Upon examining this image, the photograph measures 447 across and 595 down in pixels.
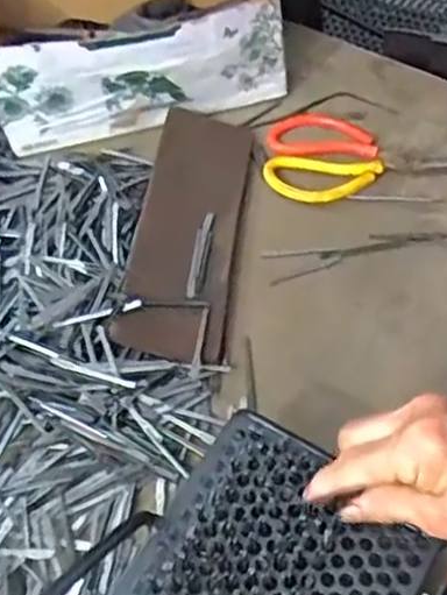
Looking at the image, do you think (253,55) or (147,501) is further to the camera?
(253,55)

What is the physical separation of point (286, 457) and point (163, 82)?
1.316 feet

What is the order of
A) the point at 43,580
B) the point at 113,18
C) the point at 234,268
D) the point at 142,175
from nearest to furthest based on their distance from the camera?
the point at 43,580 < the point at 234,268 < the point at 142,175 < the point at 113,18

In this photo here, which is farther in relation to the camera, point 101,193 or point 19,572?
point 101,193

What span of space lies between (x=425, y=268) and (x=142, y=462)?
0.280m

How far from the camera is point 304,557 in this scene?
1.298 feet

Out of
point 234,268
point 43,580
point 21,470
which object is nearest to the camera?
point 43,580

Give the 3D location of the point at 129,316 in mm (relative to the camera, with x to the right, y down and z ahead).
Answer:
(-73, 15, 559)

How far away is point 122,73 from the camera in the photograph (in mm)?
663

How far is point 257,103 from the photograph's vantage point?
28.38 inches

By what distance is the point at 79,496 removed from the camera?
0.496 meters

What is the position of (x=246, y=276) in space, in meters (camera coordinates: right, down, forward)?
(0.019, -0.017, 0.606)

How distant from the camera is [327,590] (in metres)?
0.385

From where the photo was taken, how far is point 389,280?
591mm

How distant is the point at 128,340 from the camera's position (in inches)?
21.74

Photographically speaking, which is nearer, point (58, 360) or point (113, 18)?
point (58, 360)

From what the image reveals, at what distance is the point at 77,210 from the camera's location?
63.5 centimetres

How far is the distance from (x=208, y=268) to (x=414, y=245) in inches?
6.88

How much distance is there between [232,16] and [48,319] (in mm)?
305

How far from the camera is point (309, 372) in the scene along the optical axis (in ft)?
1.802

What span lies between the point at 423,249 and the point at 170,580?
1.141 feet

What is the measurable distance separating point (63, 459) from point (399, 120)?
1.453 ft

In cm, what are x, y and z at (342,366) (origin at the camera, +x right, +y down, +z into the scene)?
(9.2, 5.3, 55.1)
